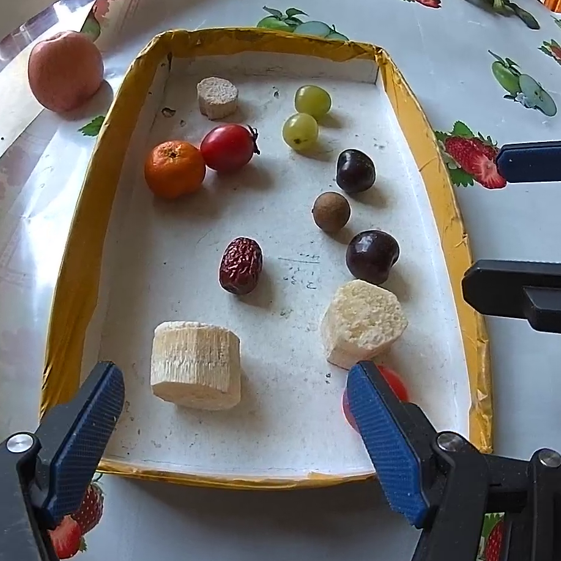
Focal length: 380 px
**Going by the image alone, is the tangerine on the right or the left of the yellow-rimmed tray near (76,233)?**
right

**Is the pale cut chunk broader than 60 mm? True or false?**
false

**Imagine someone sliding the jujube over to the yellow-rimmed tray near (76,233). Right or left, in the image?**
left

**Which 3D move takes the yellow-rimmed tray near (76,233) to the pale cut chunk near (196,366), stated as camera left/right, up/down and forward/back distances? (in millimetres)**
59 to the right, then 54 down, then 22 back

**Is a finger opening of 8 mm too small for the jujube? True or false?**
true

